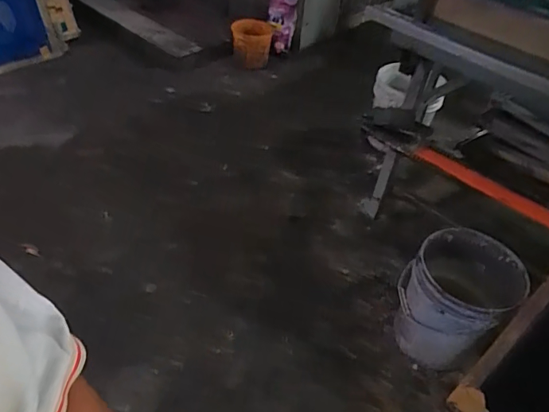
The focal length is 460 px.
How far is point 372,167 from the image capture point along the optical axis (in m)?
2.331

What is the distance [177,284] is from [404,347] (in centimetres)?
83.9

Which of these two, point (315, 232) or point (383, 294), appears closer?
point (383, 294)

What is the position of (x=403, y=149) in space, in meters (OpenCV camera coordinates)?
(0.425, -0.187, 1.503)

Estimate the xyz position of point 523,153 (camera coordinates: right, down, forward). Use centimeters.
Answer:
(91.7, -19.2, 168.6)

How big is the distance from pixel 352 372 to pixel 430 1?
1.115 meters

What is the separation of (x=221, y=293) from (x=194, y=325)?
15.5cm

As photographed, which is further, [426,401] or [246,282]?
[246,282]

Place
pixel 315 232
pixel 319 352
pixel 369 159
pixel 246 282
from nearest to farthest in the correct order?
1. pixel 319 352
2. pixel 246 282
3. pixel 315 232
4. pixel 369 159

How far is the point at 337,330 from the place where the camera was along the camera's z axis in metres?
1.612

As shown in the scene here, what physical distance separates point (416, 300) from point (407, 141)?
50.6cm

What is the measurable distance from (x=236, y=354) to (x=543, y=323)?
2.936 feet

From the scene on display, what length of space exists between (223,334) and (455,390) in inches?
29.01

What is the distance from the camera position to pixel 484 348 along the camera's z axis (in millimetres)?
1308

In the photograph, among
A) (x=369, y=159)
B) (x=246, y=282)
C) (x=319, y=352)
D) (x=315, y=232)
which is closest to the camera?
(x=319, y=352)

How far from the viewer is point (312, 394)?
140.3 centimetres

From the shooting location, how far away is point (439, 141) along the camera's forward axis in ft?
7.292

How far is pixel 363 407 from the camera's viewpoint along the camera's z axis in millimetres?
1377

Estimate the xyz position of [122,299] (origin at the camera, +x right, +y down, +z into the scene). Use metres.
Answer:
(-0.547, 0.338, 1.650)

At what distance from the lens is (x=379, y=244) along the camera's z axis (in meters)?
1.872

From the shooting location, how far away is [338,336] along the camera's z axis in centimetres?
159.2

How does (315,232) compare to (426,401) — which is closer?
(426,401)

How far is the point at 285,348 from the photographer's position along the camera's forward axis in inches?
59.94
